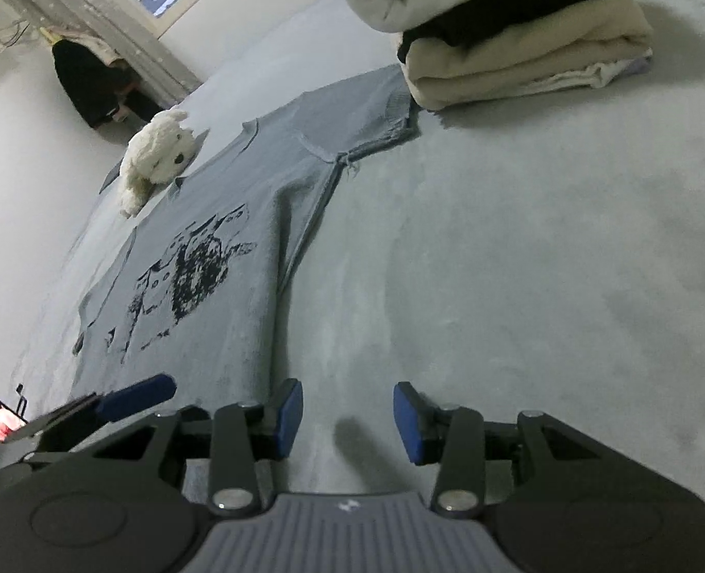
1. How far away from the viewer does the point at (573, 463) sit?
That's 6.1 cm.
2. Guess how far the point at (92, 137) is from the lens.
The camera is 202.0 cm from the point at (92, 137).
3. Which has the lower depth value, the point at (314, 230) or the point at (319, 340)?
The point at (319, 340), by the look of it.
4. How far from the camera would you say the point at (353, 177) is?
The camera is 27.9 cm from the point at (353, 177).
5. From where the camera sits, does the point at (190, 402) lie nearer than the point at (40, 437)? Reply YES or NO.
NO
